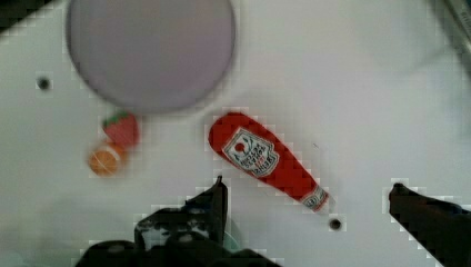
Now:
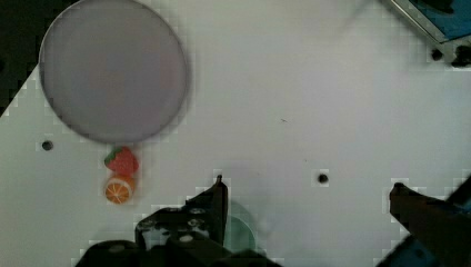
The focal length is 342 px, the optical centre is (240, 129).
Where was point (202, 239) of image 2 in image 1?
on the gripper
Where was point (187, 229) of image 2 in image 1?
on the gripper
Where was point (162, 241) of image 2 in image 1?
on the gripper
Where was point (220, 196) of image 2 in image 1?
on the gripper
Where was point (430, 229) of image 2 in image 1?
on the gripper
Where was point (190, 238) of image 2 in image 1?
on the gripper
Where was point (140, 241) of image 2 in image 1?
on the gripper
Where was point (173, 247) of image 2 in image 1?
on the gripper
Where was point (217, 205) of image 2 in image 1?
on the gripper
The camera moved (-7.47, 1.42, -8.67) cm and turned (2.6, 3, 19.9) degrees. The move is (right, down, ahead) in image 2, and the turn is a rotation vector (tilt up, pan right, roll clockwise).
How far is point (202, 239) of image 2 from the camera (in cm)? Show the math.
In image 1: it moves with the camera, so can't triangulate
Depth by eye ≈ 10.1 cm
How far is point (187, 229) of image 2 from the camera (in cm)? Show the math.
In image 1: it moves with the camera, so can't triangulate
Depth by eye ≈ 10.8 cm
